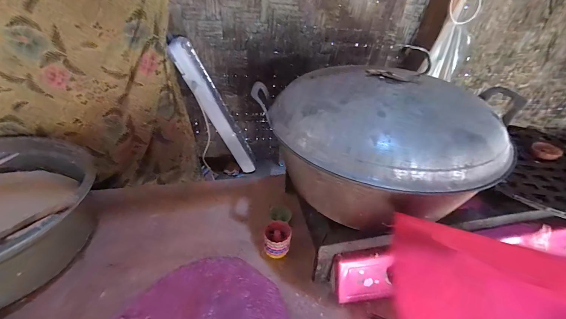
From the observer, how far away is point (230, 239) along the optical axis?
2.087 feet

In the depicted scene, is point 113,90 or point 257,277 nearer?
point 257,277

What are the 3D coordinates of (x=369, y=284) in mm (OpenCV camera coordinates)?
(178, 256, 525)

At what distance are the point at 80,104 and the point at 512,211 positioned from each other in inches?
41.85

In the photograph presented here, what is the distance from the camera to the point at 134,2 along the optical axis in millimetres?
580

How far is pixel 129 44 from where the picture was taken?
615 millimetres

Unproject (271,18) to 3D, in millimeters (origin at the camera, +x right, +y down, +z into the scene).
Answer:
(-33, -420, 762)

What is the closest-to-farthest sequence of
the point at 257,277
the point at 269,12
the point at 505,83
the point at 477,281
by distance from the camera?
the point at 477,281, the point at 257,277, the point at 269,12, the point at 505,83

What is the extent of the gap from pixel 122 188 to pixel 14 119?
0.311 meters

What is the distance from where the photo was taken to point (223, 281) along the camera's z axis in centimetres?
55.4

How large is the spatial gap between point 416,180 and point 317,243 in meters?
0.239

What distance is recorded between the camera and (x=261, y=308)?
51.7cm

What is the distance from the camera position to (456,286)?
370 mm

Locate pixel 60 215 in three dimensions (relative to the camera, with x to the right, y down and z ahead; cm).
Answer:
(-42.4, 10.7, 48.6)

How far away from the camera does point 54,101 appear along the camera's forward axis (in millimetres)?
652

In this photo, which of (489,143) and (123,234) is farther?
(123,234)

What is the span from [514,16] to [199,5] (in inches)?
42.74

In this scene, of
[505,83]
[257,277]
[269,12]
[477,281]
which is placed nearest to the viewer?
[477,281]

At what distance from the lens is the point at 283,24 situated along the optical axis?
2.547ft

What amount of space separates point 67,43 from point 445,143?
80.5cm

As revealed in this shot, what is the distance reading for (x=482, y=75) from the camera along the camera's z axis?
1.049 metres

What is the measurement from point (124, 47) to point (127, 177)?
40.5cm
